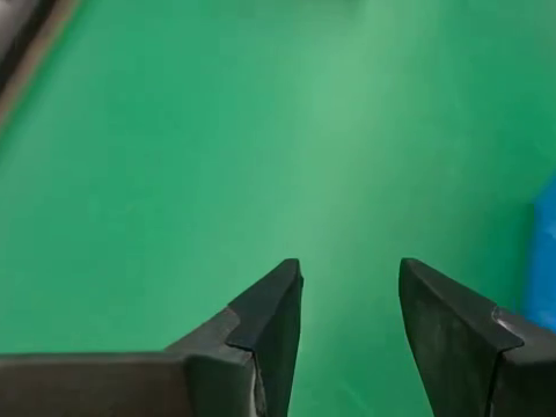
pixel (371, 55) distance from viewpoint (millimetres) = 257
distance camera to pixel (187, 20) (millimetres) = 285
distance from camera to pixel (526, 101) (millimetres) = 232
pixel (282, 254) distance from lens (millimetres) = 211
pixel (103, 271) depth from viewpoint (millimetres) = 218
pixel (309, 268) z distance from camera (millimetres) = 206
